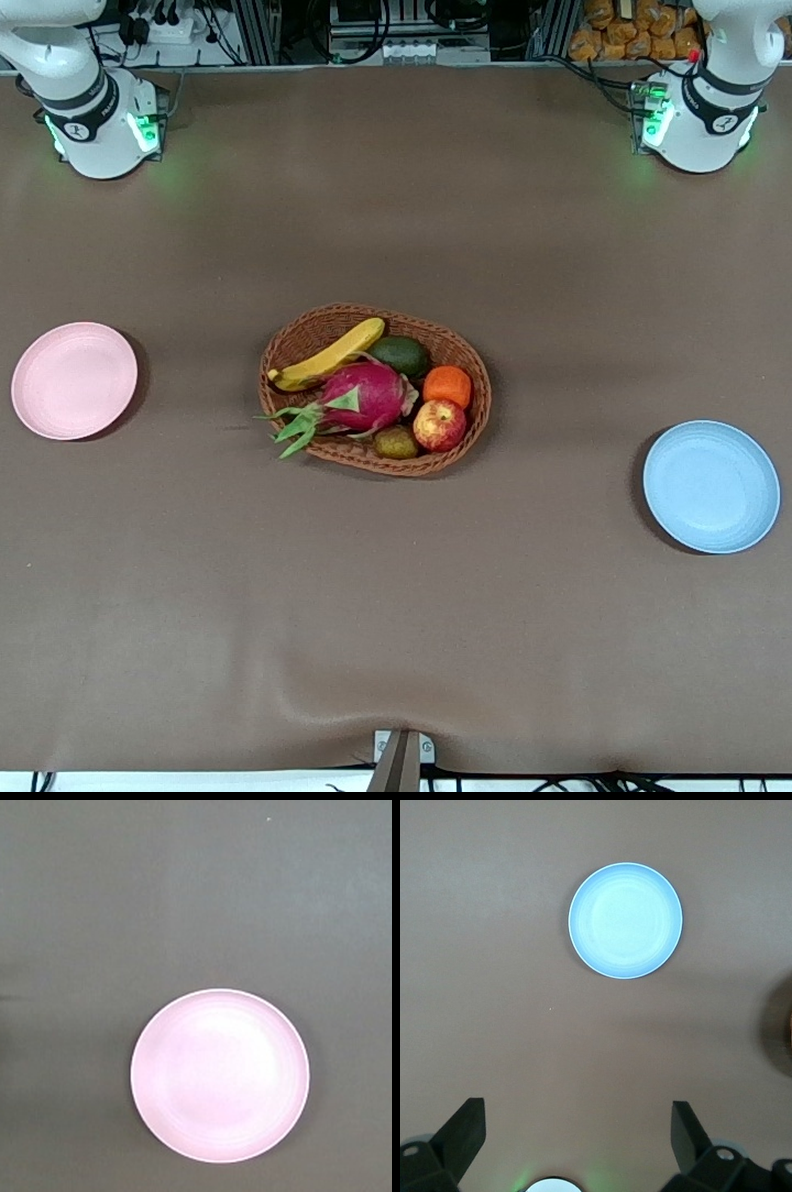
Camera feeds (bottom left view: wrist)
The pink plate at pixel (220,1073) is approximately 19.7 cm in width.
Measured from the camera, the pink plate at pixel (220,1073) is 64.9 cm away.
